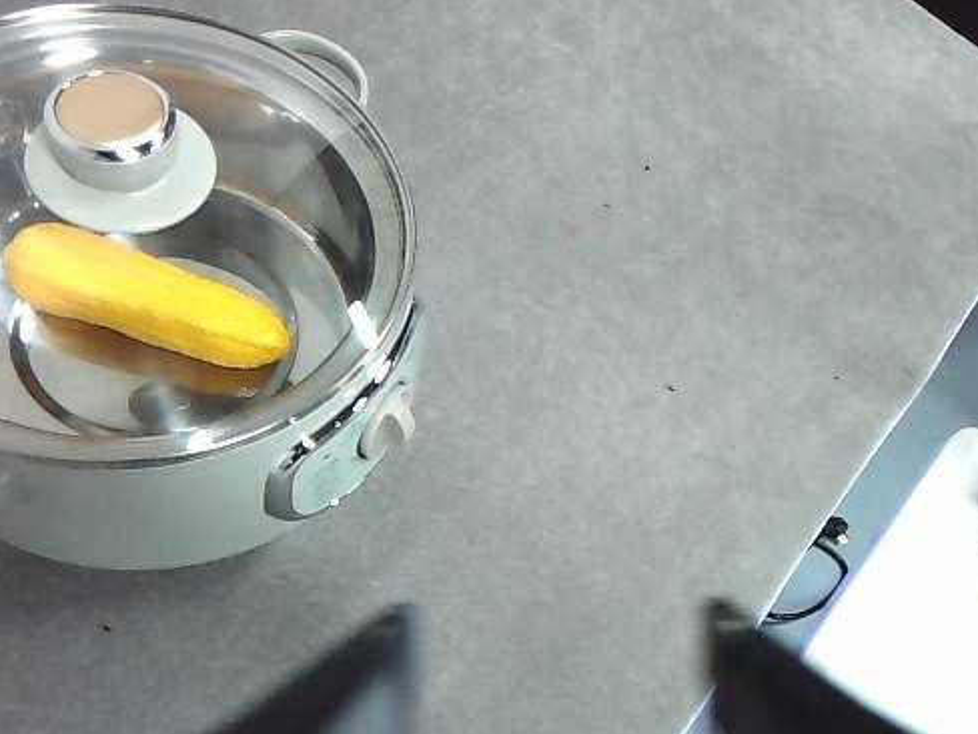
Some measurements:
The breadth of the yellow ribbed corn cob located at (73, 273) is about 4 cm.
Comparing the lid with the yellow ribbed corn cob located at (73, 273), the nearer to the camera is the yellow ribbed corn cob.
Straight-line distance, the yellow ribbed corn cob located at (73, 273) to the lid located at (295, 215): 12 cm.
